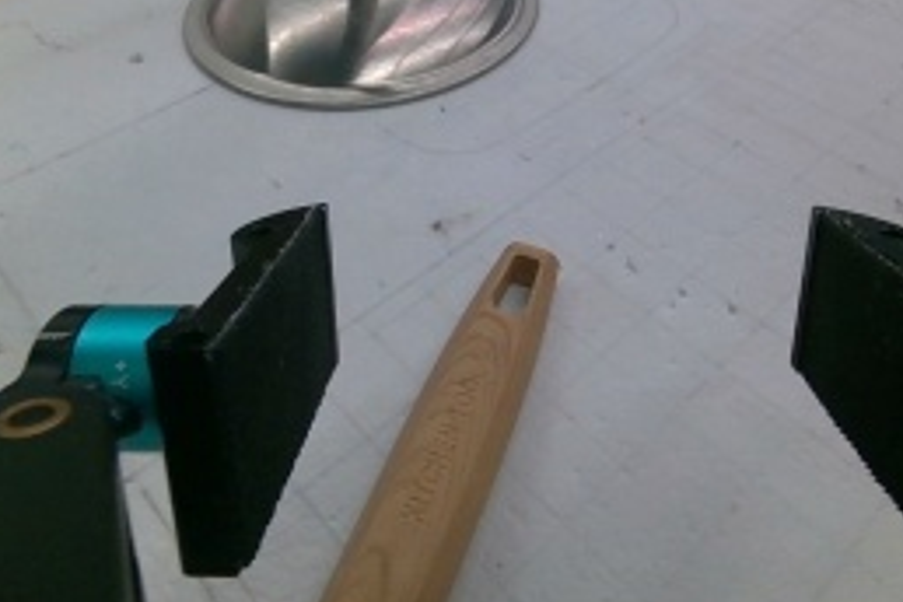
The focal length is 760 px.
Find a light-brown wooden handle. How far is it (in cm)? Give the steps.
Location: (453, 453)
Endpoints: (400, 434), (494, 472)
Apparent size = √((494 − 400)² + (472 − 434)²) = 101 px
True size ≈ 2.2 cm
Depth = focal length × true size ÷ apparent size = 760 × 2.2 ÷ 101 = 16.6 cm
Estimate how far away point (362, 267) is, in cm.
22.2
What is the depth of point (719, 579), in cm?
16.0
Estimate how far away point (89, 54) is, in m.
0.299
